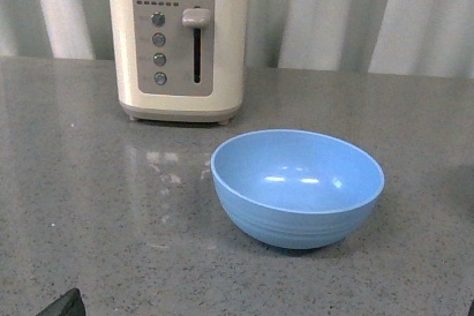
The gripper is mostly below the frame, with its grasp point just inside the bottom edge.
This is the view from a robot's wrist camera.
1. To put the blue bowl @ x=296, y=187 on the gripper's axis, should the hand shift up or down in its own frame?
down
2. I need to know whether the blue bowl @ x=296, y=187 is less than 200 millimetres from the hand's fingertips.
no
